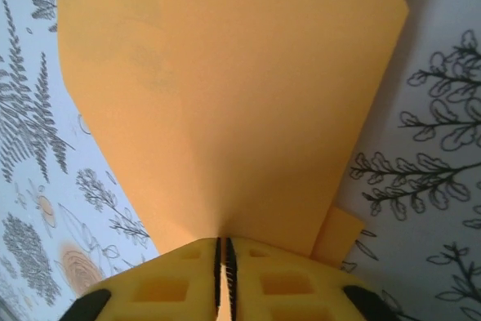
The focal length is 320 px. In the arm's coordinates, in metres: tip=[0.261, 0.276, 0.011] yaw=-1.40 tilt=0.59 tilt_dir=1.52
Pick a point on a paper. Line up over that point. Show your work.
Paper: pixel (228, 82)
Where the gripper would land: (228, 249)
Gap right in the image ~ 0.002 m
Gap up in the image ~ 0.049 m
Image right, in the arm's axes = (cos(yaw), sin(yaw)) = (cos(-1.40), sin(-1.40)) = (0.170, -0.985)
Image up, in the arm's axes = (-sin(yaw), cos(yaw)) = (0.985, 0.170)
Move = gap right * image right + gap up * image up = 0.002 * (0.170, -0.985) + 0.049 * (0.985, 0.170) = (0.049, 0.006) m
Target = tip + move = (0.261, 0.276) + (0.049, 0.006) = (0.310, 0.282) m
Distance to move = sqrt(0.049**2 + 0.006**2) = 0.049 m
Lined up before moving (within 0.02 m)? 0.049 >= 0.02, so no
